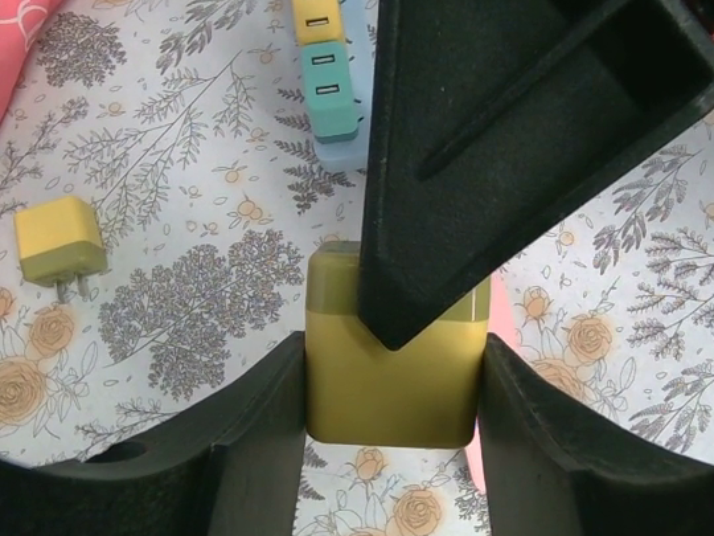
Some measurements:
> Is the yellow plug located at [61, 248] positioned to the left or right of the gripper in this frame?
Looks like left.
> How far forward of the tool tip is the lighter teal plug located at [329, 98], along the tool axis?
That'd be 7.3 inches.
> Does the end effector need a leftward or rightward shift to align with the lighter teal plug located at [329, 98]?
For the lighter teal plug located at [329, 98], it's left.
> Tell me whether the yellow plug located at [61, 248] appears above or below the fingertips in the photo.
In the photo, the yellow plug located at [61, 248] is above the fingertips.
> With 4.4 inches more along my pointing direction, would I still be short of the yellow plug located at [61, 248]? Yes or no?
yes
